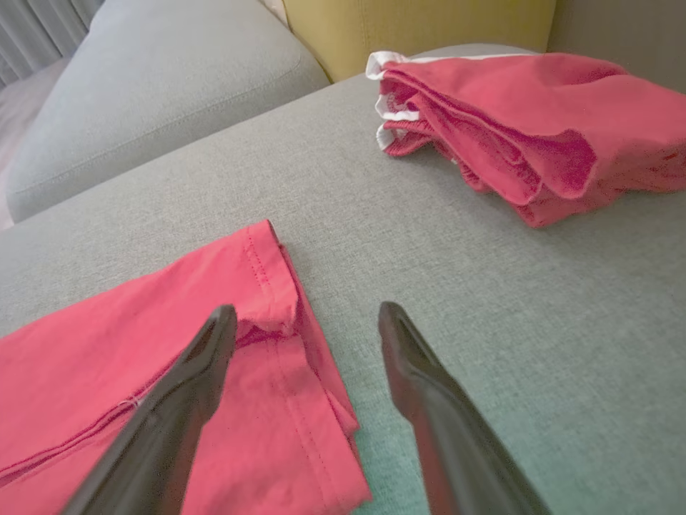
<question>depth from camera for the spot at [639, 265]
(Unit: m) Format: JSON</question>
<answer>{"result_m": 0.178}</answer>
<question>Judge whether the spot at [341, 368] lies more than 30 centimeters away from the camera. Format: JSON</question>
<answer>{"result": false}</answer>
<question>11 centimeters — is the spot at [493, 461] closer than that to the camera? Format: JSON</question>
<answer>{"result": true}</answer>
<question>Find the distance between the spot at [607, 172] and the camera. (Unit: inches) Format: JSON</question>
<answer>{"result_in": 5.9}</answer>
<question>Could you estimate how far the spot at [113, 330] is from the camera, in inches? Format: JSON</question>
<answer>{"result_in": 6.9}</answer>
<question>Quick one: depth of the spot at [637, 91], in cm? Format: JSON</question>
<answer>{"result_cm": 20.2}</answer>
